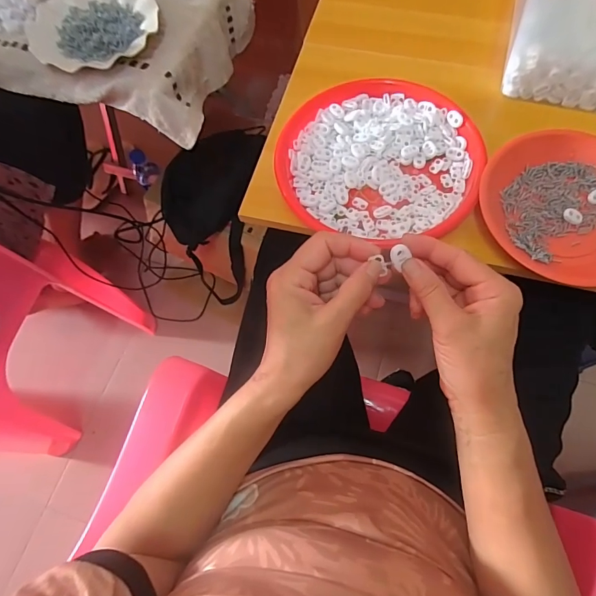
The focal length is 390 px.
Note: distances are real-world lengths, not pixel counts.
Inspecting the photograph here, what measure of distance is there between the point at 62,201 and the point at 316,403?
64.5 cm

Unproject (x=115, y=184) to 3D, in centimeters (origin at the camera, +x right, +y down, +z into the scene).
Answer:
(-47.1, -29.3, 110.5)

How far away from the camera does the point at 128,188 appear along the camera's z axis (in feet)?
3.615

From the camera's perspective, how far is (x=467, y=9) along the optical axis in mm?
547

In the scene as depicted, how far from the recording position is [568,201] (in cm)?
42.8

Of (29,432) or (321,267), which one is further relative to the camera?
(29,432)

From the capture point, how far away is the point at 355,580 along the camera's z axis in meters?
0.262

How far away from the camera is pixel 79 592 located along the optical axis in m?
0.243

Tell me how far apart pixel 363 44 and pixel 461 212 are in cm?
31.8

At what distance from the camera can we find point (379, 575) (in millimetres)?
266

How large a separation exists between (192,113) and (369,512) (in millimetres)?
565

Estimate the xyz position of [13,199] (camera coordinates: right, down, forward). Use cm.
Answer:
(-42.2, -14.5, 64.4)

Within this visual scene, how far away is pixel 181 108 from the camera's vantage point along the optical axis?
593 mm

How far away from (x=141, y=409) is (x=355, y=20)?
58.6 centimetres

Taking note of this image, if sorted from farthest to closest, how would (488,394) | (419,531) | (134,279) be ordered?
(134,279) > (419,531) > (488,394)

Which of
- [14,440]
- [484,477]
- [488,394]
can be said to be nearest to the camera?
[488,394]

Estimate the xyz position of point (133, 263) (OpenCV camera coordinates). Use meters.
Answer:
(-0.414, -0.083, 1.055)

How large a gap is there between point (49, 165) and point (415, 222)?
26.57 inches

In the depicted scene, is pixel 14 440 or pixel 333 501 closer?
pixel 333 501

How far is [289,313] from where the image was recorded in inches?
10.99

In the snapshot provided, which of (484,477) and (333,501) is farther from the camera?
(333,501)

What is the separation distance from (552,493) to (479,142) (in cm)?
41.5

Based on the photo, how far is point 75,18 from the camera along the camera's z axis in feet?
2.002
